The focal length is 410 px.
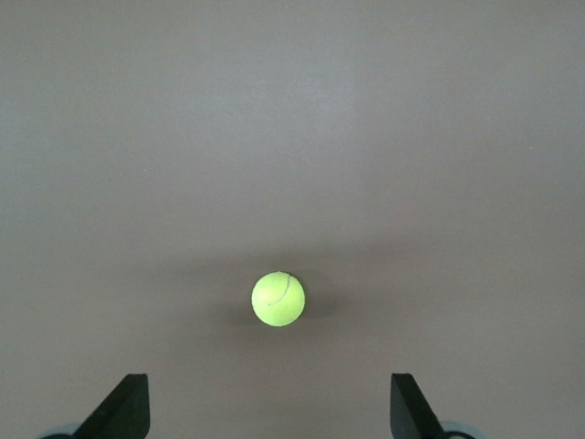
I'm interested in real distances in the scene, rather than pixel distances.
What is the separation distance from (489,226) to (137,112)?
490 millimetres

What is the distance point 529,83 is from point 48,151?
63.1 centimetres

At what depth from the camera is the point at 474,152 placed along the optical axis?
0.54 m

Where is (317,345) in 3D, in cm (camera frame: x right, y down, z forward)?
(3.5, 18.0, 58.1)

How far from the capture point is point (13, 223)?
554 millimetres

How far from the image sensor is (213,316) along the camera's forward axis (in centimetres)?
57.3

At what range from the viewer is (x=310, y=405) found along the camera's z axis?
59.2 centimetres

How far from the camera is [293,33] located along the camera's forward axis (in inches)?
20.31

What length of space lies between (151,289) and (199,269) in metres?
0.07

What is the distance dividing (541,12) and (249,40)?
0.37 metres

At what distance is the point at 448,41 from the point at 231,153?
1.021 ft

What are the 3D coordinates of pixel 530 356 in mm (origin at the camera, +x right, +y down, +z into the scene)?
(339, 196, 577)

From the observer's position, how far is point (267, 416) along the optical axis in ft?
1.95

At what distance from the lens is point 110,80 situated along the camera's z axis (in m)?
0.53

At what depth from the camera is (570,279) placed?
563 mm

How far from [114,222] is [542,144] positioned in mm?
580

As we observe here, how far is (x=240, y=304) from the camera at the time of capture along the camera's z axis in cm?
56.9

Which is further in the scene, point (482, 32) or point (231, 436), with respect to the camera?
point (231, 436)

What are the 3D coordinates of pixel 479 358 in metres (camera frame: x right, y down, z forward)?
(0.266, 0.199, 0.578)
